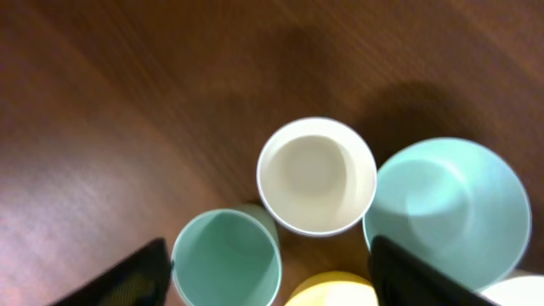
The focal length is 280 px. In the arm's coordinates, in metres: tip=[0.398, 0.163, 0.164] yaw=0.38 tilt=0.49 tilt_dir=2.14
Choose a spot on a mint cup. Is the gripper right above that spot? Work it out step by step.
Mint cup: pixel (450, 209)
Spot straight below the gripper: (289, 193)
Error right in the picture ≈ 0.147 m
Error up in the picture ≈ -0.012 m
Picture right, in the arm's axes = (cos(yaw), sin(yaw)) = (cos(0.38), sin(0.38)) = (0.929, 0.371)
Picture up, in the arm's axes = (-sin(yaw), cos(yaw)) = (-0.371, 0.929)
Move = error right × picture right + error up × picture up = 0.147 × (0.929, 0.371) + (-0.012) × (-0.371, 0.929) = (0.141, 0.043) m
Target = tip + move = (0.398, 0.163) + (0.141, 0.043) = (0.539, 0.206) m
Length of the move = √(0.141² + 0.043²) = 0.147 m
Lined up (within 0.02 m)? 0.147 ≥ 0.02, so no
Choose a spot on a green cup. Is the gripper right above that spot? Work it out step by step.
Green cup: pixel (225, 253)
Spot straight below the gripper: (289, 193)
Error right in the picture ≈ -0.059 m
Error up in the picture ≈ -0.056 m
Picture right, in the arm's axes = (cos(yaw), sin(yaw)) = (cos(0.38), sin(0.38)) = (0.929, 0.371)
Picture up, in the arm's axes = (-sin(yaw), cos(yaw)) = (-0.371, 0.929)
Move = error right × picture right + error up × picture up = -0.059 × (0.929, 0.371) + (-0.056) × (-0.371, 0.929) = (-0.034, -0.074) m
Target = tip + move = (0.398, 0.163) + (-0.034, -0.074) = (0.364, 0.089) m
Length of the move = √((-0.034)² + (-0.074)²) = 0.081 m
Lined up (within 0.02 m)? 0.081 ≥ 0.02, so no
